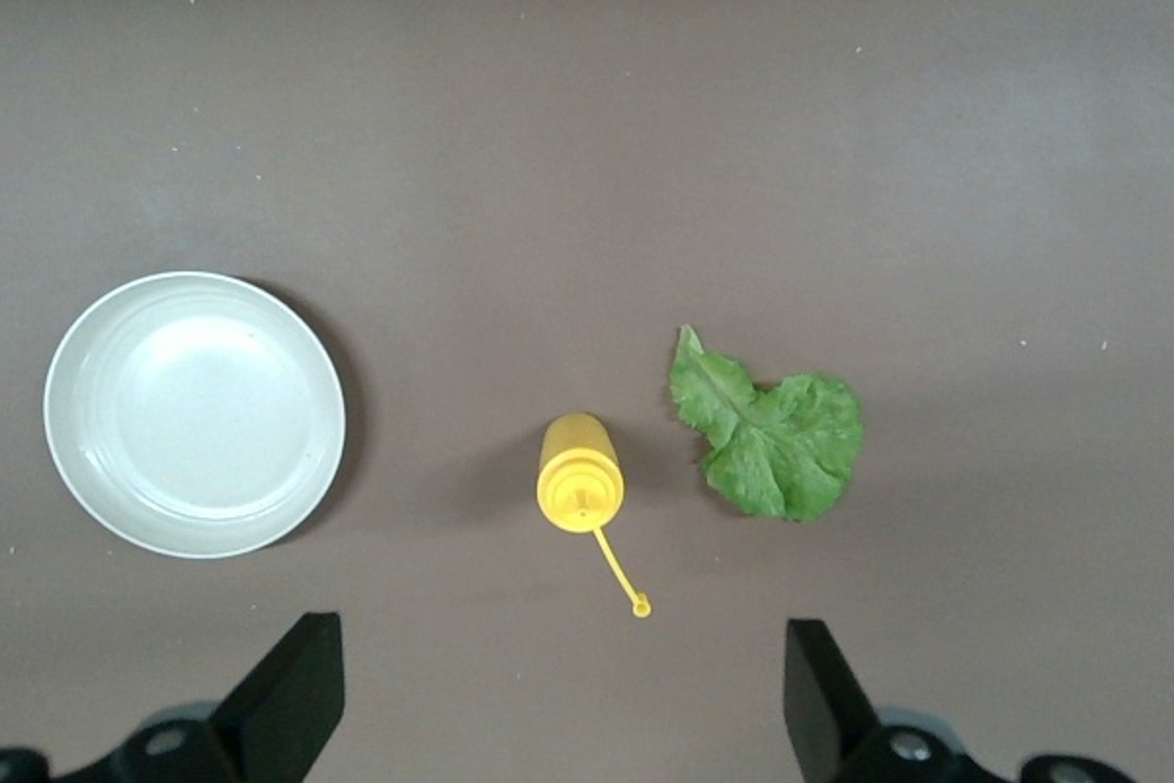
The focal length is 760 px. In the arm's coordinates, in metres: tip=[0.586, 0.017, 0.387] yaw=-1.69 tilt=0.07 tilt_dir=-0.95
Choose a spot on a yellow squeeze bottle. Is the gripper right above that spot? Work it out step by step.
Yellow squeeze bottle: at (579, 475)
Where the gripper would land: (572, 406)
Error right in the image ≈ 0.003 m
Error up in the image ≈ -0.018 m
Image right, in the arm's axes = (cos(yaw), sin(yaw)) = (cos(-1.69), sin(-1.69)) = (-0.119, -0.993)
Image up, in the arm's axes = (-sin(yaw), cos(yaw)) = (0.993, -0.119)
Move = error right * image right + error up * image up = 0.003 * (-0.119, -0.993) + (-0.018) * (0.993, -0.119) = (-0.018, -0.001) m
Goal = tip + move = (0.586, 0.017) + (-0.018, -0.001) = (0.568, 0.016) m
Length of the move = sqrt((-0.018)^2 + (-0.001)^2) = 0.018 m
Lined up (within 0.02 m)? 0.018 < 0.02, so yes
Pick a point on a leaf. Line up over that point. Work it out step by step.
Leaf: at (786, 440)
Where the gripper would land: (572, 406)
Error right in the image ≈ 0.154 m
Error up in the image ≈ -0.027 m
Image right, in the arm's axes = (cos(yaw), sin(yaw)) = (cos(-1.69), sin(-1.69)) = (-0.119, -0.993)
Image up, in the arm's axes = (-sin(yaw), cos(yaw)) = (0.993, -0.119)
Move = error right * image right + error up * image up = 0.154 * (-0.119, -0.993) + (-0.027) * (0.993, -0.119) = (-0.045, -0.150) m
Goal = tip + move = (0.586, 0.017) + (-0.045, -0.150) = (0.541, -0.133) m
Length of the move = sqrt((-0.045)^2 + (-0.150)^2) = 0.157 m
Lined up before moving (within 0.02 m)? 0.157 >= 0.02, so no
